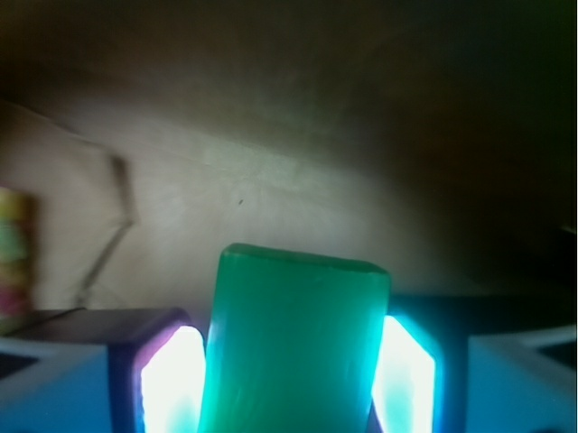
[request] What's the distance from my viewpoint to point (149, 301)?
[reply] 4.5 inches
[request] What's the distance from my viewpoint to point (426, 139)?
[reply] 4.5 inches
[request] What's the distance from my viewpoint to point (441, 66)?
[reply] 4.4 inches
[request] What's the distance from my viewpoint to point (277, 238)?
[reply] 4.4 inches
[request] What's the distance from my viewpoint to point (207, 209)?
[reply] 4.5 inches
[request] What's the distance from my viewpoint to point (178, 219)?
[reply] 4.5 inches
